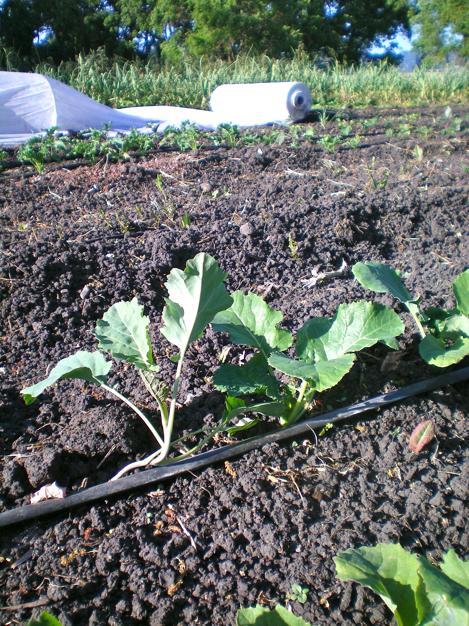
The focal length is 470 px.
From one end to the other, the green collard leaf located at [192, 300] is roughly 9.9 cm.
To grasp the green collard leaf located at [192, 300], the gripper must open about 6.5 cm.
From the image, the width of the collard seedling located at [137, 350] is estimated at 24.9 cm.
